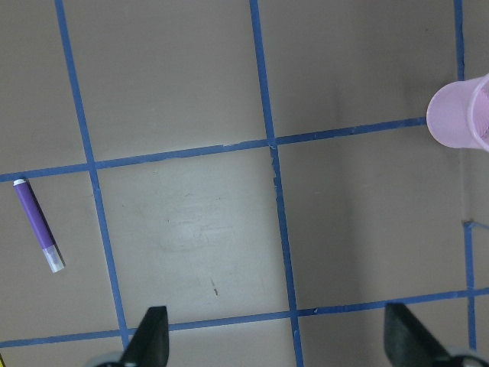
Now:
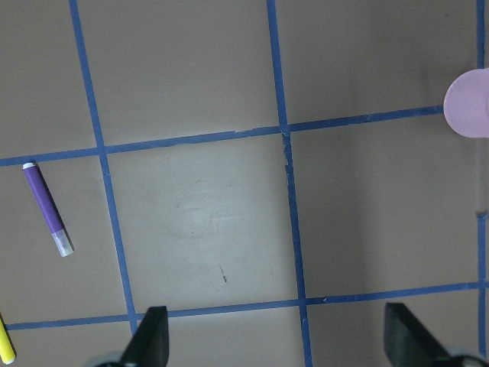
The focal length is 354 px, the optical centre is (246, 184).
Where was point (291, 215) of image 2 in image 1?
[280, 227]
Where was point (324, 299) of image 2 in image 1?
[315, 310]
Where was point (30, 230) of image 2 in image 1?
[21, 246]
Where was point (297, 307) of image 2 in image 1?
[288, 319]
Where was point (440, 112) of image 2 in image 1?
[423, 124]
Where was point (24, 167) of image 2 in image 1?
[14, 183]
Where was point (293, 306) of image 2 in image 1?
[284, 318]
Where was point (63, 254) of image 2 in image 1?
[54, 269]
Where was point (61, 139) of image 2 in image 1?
[51, 155]
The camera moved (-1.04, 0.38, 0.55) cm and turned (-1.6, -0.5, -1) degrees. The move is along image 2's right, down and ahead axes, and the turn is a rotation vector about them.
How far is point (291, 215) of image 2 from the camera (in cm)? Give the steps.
In image 1: (280, 227)
Lens distortion: small
Without the rotation = (280, 227) rotated by (1.6, 0.5, 1) degrees = (282, 218)
Parallax in x = 282 - 291 = -9 px, too small to triangulate
Depth by eye ≈ 47.0 cm
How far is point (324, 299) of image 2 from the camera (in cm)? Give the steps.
In image 1: (315, 310)
Lens distortion: small
Without the rotation = (315, 310) rotated by (1.6, 0.5, 1) degrees = (315, 300)
Parallax in x = 315 - 324 = -9 px, too small to triangulate
Depth by eye ≈ 48.8 cm
